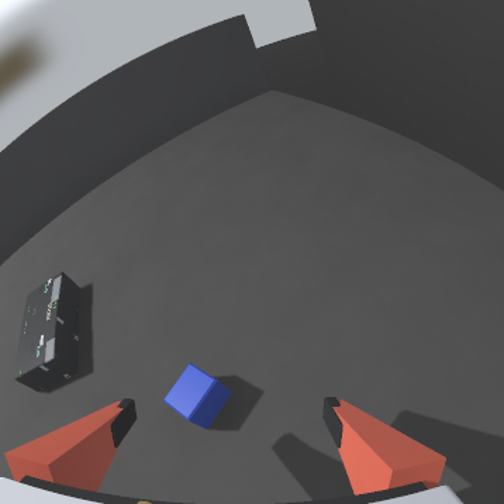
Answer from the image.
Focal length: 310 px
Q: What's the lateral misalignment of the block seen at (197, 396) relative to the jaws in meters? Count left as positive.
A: +0.022
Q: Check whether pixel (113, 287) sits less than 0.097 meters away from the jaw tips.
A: no
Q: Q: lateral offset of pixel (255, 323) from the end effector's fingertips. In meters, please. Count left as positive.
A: -0.017
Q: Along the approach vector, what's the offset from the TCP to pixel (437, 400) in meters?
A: 0.020
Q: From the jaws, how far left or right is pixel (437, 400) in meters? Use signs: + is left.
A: -0.133
